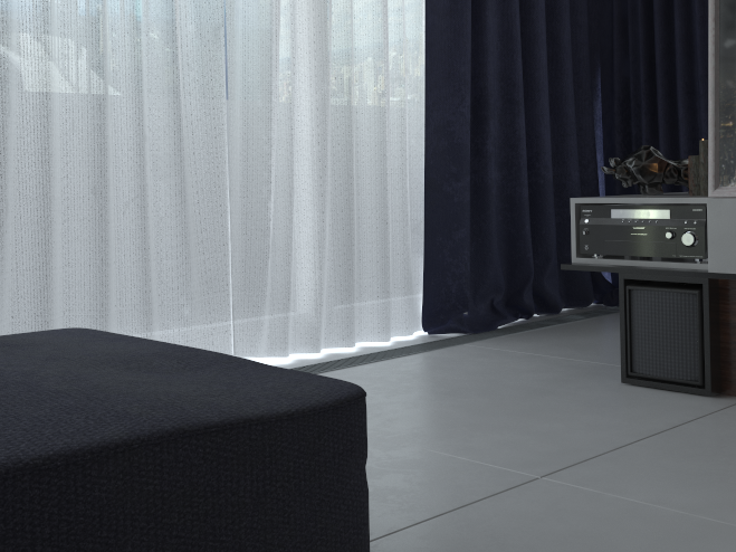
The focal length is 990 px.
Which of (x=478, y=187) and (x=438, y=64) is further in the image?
(x=478, y=187)

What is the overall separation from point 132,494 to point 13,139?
5.34 feet

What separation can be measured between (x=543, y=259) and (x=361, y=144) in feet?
3.53

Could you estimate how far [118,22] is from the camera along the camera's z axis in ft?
8.72

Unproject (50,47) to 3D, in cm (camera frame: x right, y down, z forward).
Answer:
(-83, -59, 248)

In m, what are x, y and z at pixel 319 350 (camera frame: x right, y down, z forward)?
(-0.16, 0.24, 3.22)

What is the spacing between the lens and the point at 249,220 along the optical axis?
3.02 m

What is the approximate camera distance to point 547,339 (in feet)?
11.6

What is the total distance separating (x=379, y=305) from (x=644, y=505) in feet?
5.66

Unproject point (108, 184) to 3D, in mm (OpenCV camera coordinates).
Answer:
(-699, -244, 2612)

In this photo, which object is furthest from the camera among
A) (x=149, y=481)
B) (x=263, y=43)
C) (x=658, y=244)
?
(x=263, y=43)

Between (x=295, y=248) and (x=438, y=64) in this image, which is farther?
(x=438, y=64)

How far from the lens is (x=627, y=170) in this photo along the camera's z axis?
2984 millimetres

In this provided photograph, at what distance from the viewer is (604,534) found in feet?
5.38

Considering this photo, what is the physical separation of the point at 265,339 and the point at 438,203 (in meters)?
0.91

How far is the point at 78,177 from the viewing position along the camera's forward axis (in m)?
2.59

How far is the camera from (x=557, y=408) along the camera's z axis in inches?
98.3

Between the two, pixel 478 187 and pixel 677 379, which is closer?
pixel 677 379

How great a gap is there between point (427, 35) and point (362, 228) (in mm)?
753

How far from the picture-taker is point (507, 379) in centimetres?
285

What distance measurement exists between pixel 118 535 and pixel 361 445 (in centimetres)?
38

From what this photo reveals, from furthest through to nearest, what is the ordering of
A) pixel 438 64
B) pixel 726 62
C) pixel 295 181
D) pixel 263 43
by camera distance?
1. pixel 438 64
2. pixel 295 181
3. pixel 263 43
4. pixel 726 62

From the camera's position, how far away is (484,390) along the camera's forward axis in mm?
2706
